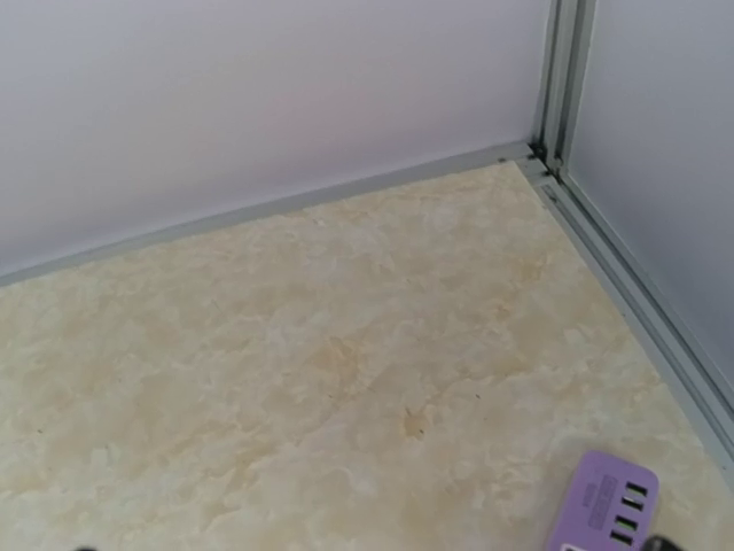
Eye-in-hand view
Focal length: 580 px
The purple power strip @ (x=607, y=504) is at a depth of 299 mm.
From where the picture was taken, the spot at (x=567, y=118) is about 563 mm away.
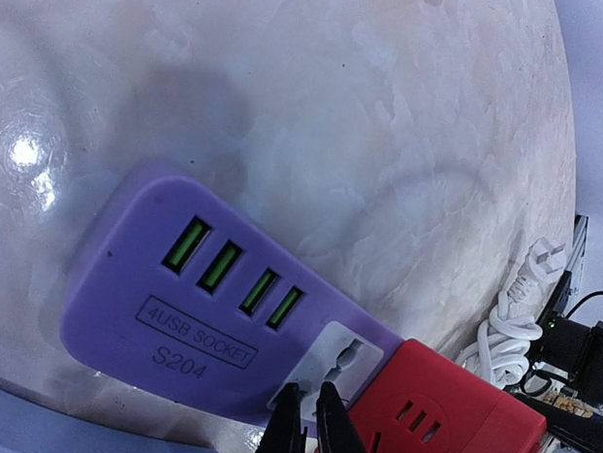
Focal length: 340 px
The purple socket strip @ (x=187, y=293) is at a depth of 71 mm.
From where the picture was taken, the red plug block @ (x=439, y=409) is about 91 mm away.
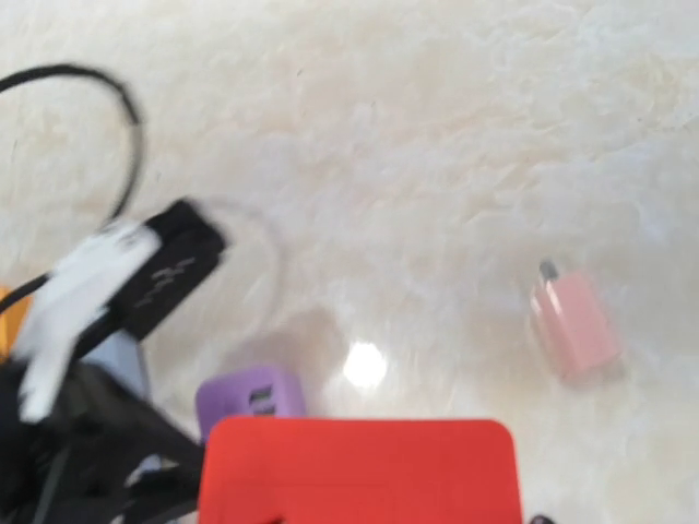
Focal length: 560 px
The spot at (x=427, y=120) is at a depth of 332 mm.
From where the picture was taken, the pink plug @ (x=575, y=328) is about 238 mm away.
